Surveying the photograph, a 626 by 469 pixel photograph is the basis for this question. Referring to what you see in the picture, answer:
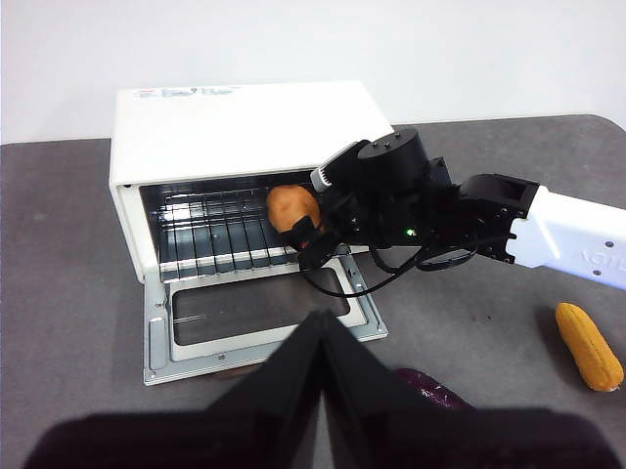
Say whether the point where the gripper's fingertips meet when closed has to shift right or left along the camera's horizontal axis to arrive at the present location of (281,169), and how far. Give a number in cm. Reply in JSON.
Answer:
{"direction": "left", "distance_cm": 4.6}

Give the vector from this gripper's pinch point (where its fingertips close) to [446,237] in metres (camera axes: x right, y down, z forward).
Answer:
(0.119, -0.027, 0.300)

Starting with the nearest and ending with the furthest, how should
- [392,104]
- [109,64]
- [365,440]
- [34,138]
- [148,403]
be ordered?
[365,440] → [148,403] → [109,64] → [34,138] → [392,104]

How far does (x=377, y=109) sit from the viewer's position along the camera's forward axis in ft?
2.060

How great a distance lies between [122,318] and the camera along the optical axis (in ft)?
1.941

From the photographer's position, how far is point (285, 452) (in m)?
0.076

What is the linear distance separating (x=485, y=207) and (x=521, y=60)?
73.9 centimetres

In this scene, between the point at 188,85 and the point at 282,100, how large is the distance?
0.307 metres

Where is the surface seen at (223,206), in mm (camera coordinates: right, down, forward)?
(-152, -45, 697)

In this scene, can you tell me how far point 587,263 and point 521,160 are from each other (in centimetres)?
64.6

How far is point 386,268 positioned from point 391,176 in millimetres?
156

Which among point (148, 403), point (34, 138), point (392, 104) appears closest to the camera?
point (148, 403)

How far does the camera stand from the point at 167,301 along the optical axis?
559 millimetres

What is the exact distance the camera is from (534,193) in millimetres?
371

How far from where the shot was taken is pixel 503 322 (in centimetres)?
63.7

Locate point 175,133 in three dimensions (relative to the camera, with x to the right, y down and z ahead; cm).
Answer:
(-17.6, -12.4, 54.2)

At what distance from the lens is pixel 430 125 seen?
1.016 m

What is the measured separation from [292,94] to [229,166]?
0.193 metres

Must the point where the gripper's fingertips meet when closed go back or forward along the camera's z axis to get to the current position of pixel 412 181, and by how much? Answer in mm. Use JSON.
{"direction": "forward", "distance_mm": 291}

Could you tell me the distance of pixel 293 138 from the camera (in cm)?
55.7

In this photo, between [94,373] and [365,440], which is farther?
[94,373]

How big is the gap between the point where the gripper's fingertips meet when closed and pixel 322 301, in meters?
0.519

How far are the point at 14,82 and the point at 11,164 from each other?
0.141 metres

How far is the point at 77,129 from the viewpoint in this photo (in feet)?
2.785

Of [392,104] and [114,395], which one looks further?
[392,104]

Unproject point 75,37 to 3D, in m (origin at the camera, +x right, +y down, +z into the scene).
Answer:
(-0.403, -0.326, 0.735)

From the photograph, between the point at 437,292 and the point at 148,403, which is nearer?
the point at 148,403
